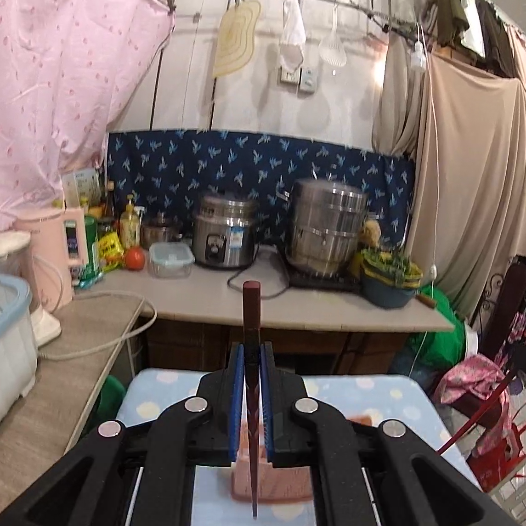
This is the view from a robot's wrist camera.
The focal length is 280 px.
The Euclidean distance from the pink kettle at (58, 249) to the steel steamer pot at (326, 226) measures 80.2 centimetres.
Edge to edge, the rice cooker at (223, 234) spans 22.2 centimetres.
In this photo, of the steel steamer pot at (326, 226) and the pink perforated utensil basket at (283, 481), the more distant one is the steel steamer pot.
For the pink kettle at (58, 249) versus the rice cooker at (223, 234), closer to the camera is the pink kettle.
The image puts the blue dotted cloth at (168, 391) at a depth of 53.1 centimetres.
